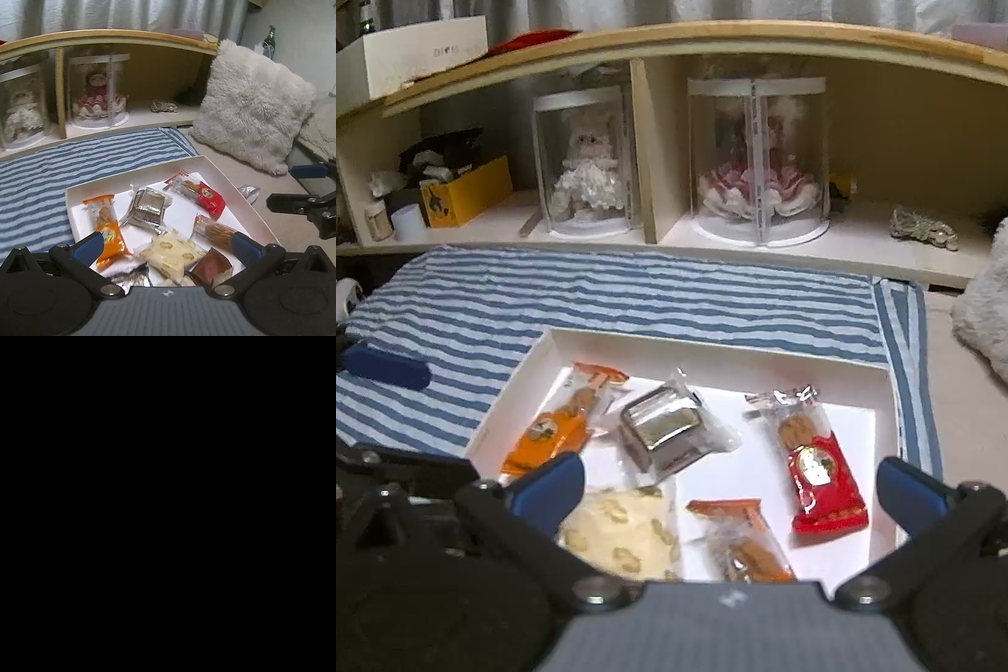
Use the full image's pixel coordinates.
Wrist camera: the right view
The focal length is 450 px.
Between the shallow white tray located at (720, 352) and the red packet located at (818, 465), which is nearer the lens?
red packet
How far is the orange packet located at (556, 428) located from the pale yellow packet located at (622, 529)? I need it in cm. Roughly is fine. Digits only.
11
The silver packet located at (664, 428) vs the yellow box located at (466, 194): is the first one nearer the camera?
yep
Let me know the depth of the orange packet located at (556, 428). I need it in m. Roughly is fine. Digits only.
0.36
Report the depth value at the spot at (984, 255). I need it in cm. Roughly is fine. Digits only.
52
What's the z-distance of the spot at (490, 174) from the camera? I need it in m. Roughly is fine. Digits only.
0.83
